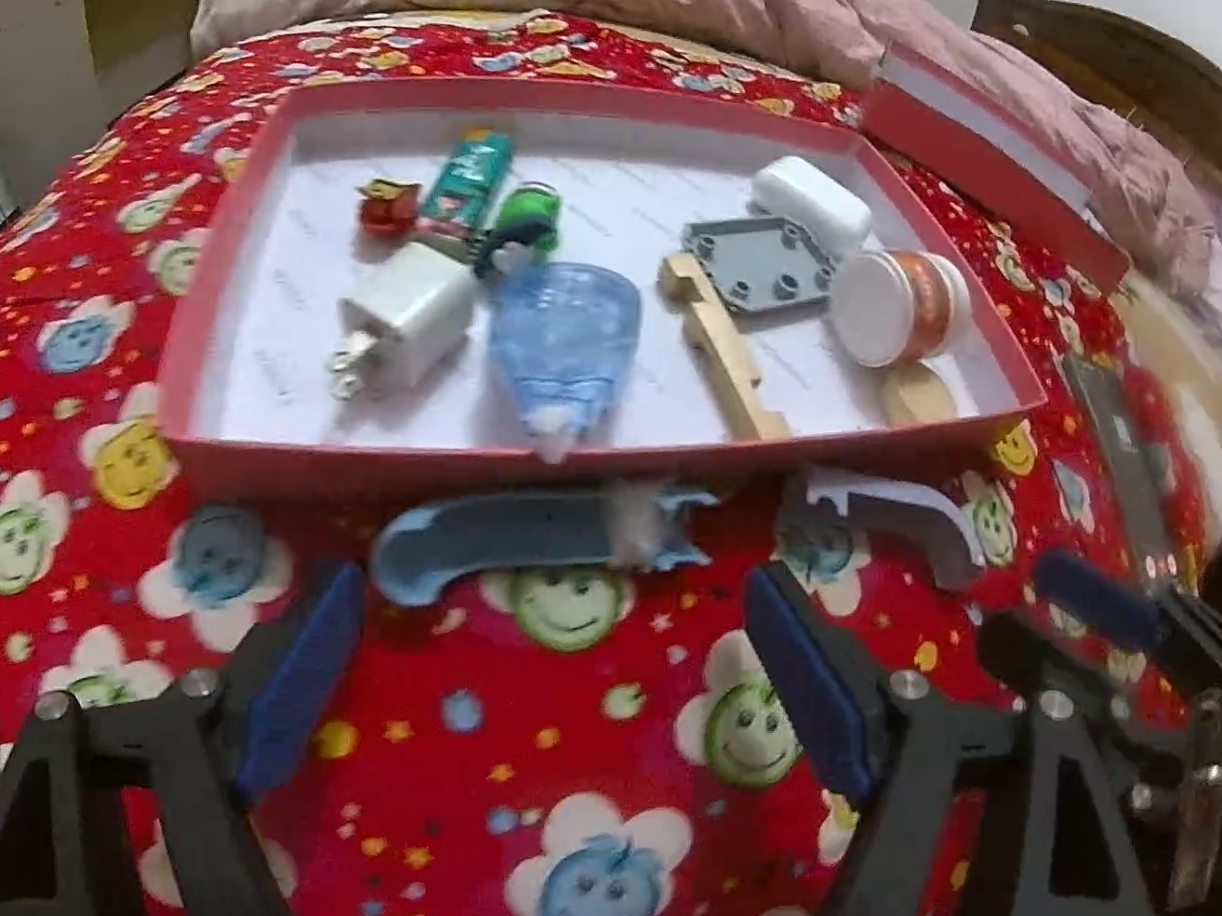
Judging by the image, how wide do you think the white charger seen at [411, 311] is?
about 0.028 meters
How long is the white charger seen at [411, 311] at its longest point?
about 0.047 meters
